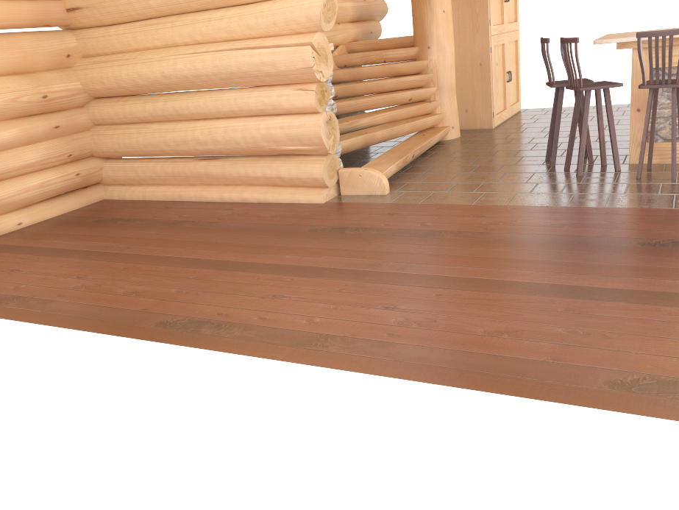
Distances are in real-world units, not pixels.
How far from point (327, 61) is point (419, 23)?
3038mm

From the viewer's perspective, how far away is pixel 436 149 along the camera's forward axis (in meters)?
8.62

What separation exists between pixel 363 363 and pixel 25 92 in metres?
5.43

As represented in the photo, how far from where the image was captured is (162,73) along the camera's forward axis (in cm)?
687

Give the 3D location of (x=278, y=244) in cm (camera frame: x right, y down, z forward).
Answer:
(-51, -9, 541)

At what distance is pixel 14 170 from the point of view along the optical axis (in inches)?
273

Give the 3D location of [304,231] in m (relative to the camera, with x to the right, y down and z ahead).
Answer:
(-0.30, -0.20, 5.70)

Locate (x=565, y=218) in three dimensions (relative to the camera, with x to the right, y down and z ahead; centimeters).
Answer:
(181, -29, 519)

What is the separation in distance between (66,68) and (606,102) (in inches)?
231

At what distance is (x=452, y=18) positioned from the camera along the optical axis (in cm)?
895

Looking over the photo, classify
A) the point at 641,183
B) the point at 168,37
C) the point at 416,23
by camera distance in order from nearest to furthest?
1. the point at 641,183
2. the point at 168,37
3. the point at 416,23

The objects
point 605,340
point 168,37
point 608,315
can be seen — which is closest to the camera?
point 605,340

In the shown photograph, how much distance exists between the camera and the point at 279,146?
260 inches

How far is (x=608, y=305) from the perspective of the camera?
3623mm

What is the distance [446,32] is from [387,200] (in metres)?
3.68

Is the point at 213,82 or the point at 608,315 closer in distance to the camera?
the point at 608,315

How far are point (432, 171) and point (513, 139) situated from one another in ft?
6.25

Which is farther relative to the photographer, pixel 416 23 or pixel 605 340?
pixel 416 23

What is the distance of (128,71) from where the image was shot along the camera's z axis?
7.09m

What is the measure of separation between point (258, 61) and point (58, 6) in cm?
270

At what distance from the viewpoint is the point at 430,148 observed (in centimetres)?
878

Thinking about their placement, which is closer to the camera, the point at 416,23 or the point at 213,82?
the point at 213,82

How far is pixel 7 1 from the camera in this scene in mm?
6804
